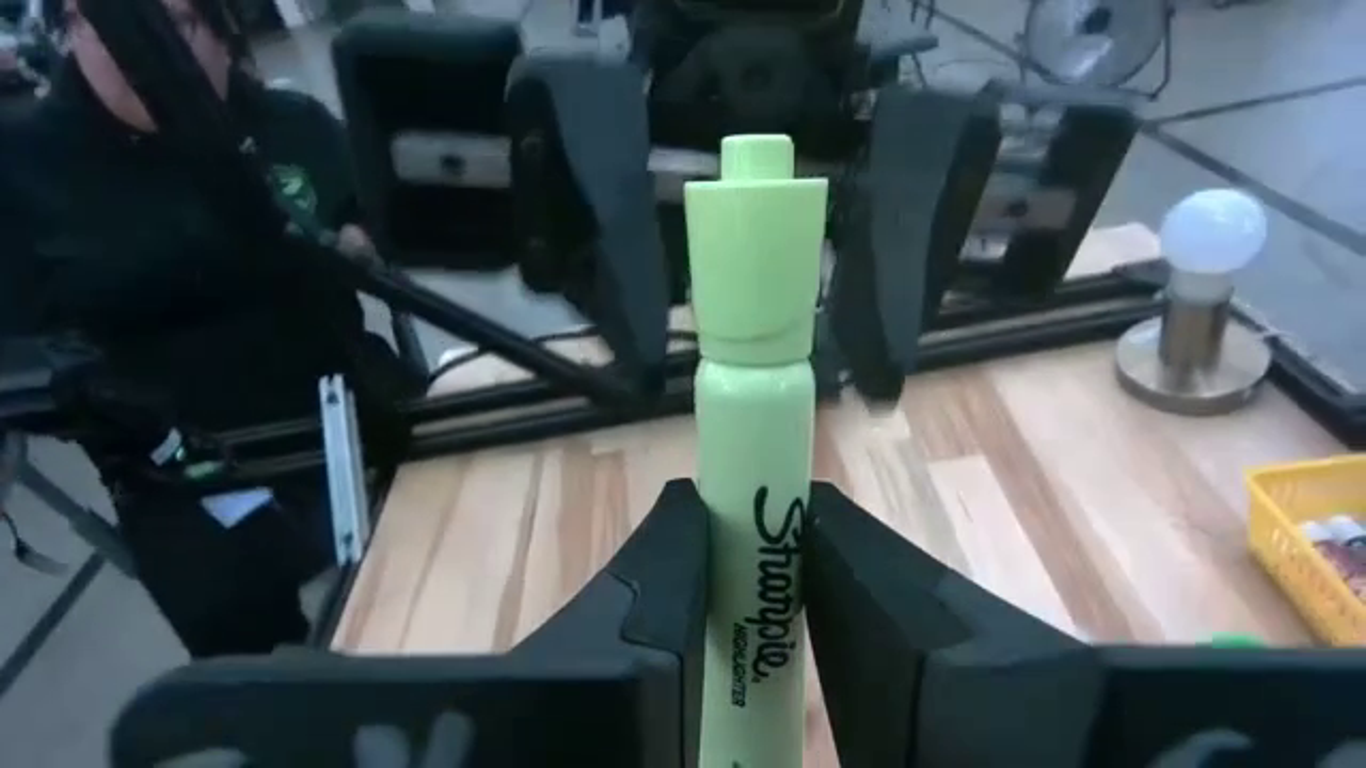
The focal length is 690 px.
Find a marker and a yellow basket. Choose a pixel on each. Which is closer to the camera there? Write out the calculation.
Marker: pixel (756, 212), depth ≈ 8.2 cm
Yellow basket: pixel (1303, 491), depth ≈ 40.4 cm
Comparison: 8.2 < 40.4
Closer to the camera: marker
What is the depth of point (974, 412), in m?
0.555
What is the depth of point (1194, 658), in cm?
3.5
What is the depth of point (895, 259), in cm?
12.7
